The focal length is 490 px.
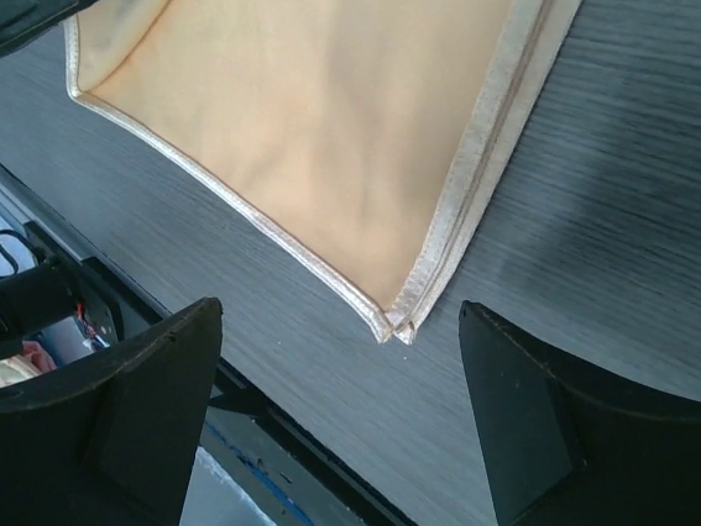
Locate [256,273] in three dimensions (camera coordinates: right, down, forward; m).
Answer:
(-0.051, 0.006, 0.265)

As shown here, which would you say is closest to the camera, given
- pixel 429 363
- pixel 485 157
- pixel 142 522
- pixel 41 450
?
pixel 41 450

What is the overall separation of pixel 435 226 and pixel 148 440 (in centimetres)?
11.0

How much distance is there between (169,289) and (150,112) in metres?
0.140

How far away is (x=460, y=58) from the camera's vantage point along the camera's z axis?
5.45 inches

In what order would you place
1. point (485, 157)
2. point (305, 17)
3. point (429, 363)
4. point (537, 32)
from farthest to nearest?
point (429, 363), point (305, 17), point (485, 157), point (537, 32)

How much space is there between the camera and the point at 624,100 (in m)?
0.116

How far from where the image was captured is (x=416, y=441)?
0.755 feet

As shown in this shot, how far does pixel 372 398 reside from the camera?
0.239 meters

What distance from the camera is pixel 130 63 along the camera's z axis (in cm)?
25.9

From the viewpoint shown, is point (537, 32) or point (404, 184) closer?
point (537, 32)

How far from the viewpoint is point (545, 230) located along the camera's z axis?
0.143 metres

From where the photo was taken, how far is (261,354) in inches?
11.86

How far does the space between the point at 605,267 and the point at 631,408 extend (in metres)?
0.078

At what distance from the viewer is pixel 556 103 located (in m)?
0.126

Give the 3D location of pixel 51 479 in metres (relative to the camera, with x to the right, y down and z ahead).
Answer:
(-0.041, 0.029, 0.065)

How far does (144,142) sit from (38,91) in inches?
6.27

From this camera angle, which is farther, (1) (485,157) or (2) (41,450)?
(1) (485,157)

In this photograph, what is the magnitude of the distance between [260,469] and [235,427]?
39 mm

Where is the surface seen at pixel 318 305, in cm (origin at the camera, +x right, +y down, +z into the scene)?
(-1.6, 2.1, 23.8)

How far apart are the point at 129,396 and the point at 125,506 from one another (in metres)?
0.020

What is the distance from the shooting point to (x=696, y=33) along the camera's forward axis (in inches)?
4.01

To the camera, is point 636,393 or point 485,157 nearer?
point 636,393
